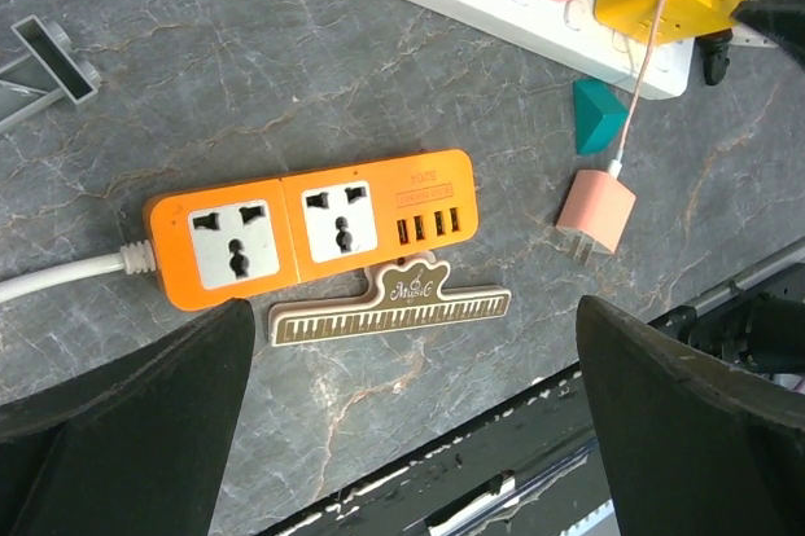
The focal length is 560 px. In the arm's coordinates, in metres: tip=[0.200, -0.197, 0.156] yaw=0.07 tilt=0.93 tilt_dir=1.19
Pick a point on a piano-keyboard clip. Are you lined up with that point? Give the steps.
Piano-keyboard clip: at (405, 303)
Where the gripper would land if lowered vertically: (281, 265)
Error right in the picture ≈ 0.073 m
Error up in the picture ≈ -0.028 m
Picture right, in the arm's axes = (cos(yaw), sin(yaw)) = (cos(0.07), sin(0.07)) = (0.998, 0.070)
Picture up, in the arm's axes = (-sin(yaw), cos(yaw)) = (-0.070, 0.998)
Move = error right · picture right + error up · picture up = 0.073 · (0.998, 0.070) + (-0.028) · (-0.070, 0.998) = (0.075, -0.023) m
Target = tip + move = (0.200, -0.197) + (0.075, -0.023) = (0.275, -0.220) m
Distance to move = √(0.075² + (-0.023)²) = 0.078 m
Lined up (within 0.02 m)? 0.078 ≥ 0.02, so no
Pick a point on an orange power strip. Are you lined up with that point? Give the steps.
Orange power strip: at (259, 236)
Where the gripper would land if lowered vertically: (281, 265)
Error right in the picture ≈ -0.009 m
Error up in the picture ≈ 0.013 m
Picture right, in the arm's axes = (cos(yaw), sin(yaw)) = (cos(0.07), sin(0.07)) = (0.998, 0.070)
Picture up, in the arm's axes = (-sin(yaw), cos(yaw)) = (-0.070, 0.998)
Move = error right · picture right + error up · picture up = -0.009 · (0.998, 0.070) + 0.013 · (-0.070, 0.998) = (-0.010, 0.012) m
Target = tip + move = (0.200, -0.197) + (-0.010, 0.012) = (0.190, -0.185) m
Distance to move = √((-0.010)² + 0.012²) = 0.016 m
Lined up (within 0.02 m)? 0.016 < 0.02, so yes
